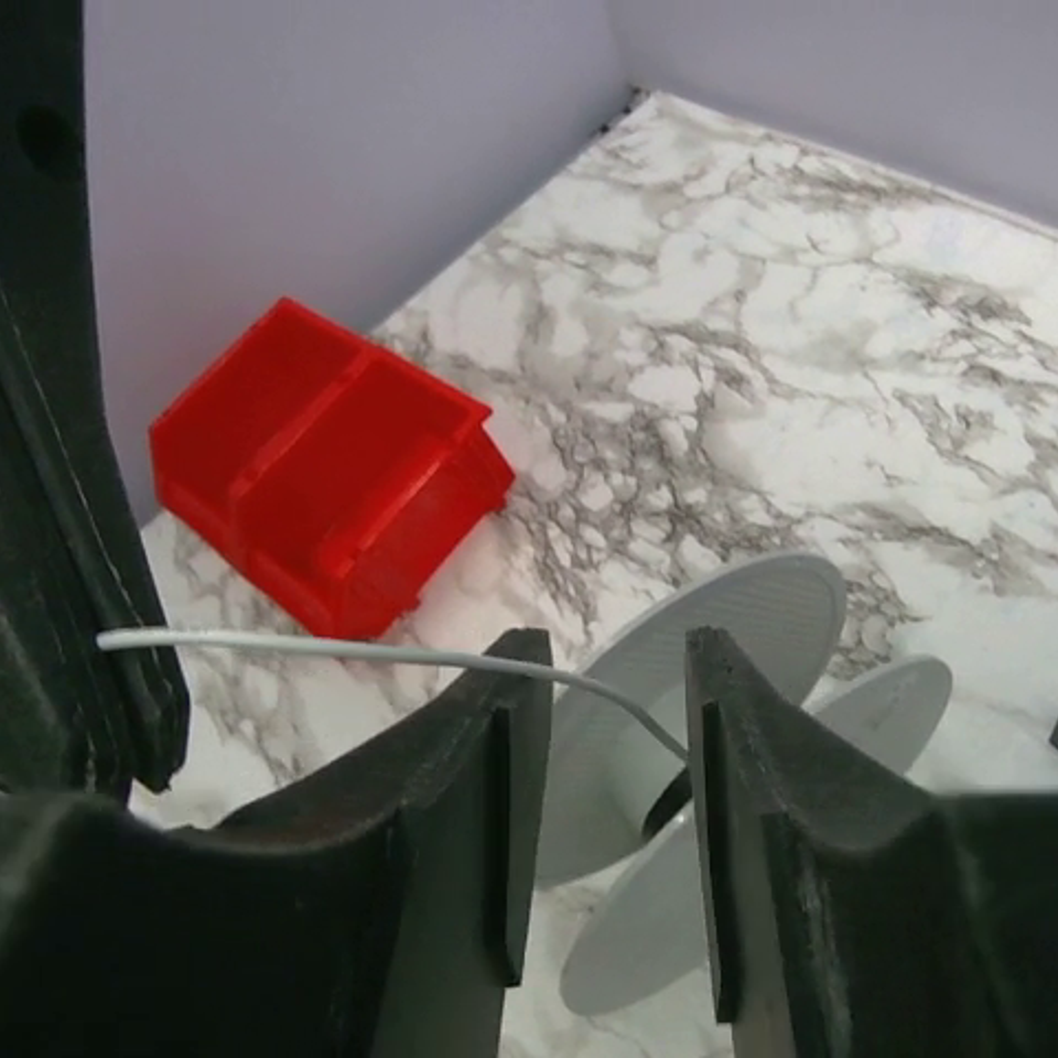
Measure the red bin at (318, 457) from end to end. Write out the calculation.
Actual size: about 18.0 cm
Edge pixels: (239, 567), (414, 366)
Size in pixels = sqrt((414 - 239)^2 + (567 - 366)^2) = 267 px
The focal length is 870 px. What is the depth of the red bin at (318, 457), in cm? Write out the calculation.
Depth = focal length * actual size / size in pixels = 870 * 18.0 / 267 = 58.7 cm
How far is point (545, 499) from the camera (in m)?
0.598
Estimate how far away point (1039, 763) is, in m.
0.431
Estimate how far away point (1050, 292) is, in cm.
57.6
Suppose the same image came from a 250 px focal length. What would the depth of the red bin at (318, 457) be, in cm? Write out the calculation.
Depth = focal length * actual size / size in pixels = 250 * 18.0 / 267 = 16.9 cm
